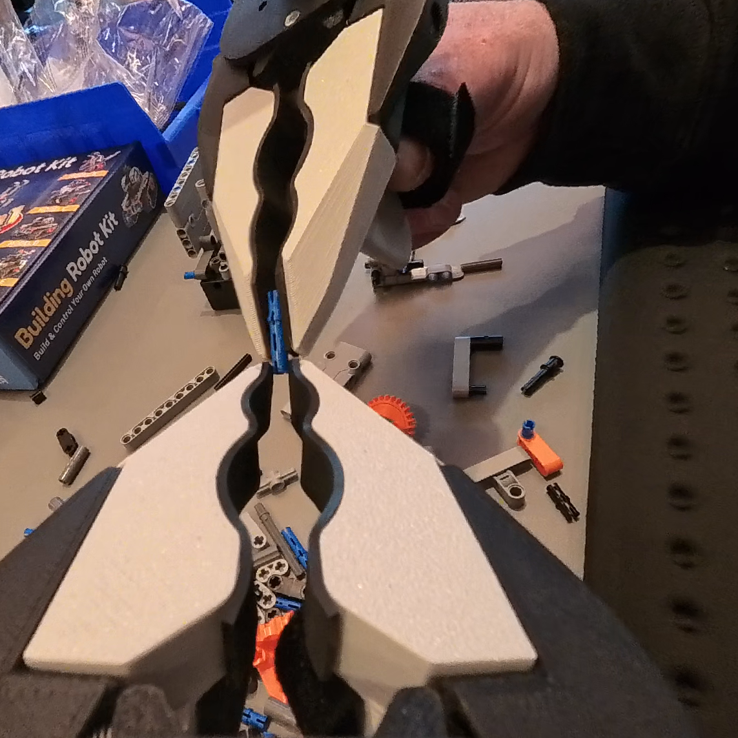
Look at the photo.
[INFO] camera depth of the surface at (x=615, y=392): 25 centimeters
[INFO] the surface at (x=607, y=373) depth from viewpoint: 26 centimeters
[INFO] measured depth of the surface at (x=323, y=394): 12 centimeters
